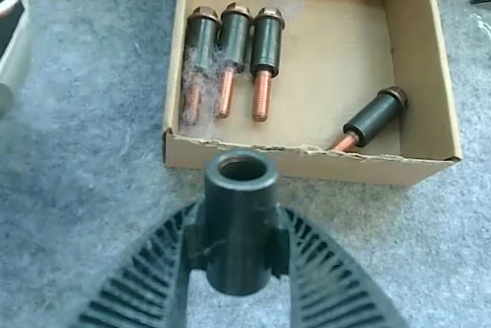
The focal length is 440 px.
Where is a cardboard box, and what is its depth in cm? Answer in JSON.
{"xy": [364, 36], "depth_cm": 31.3}
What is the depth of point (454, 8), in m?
0.345
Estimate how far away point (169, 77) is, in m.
0.211
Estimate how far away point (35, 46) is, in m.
0.259
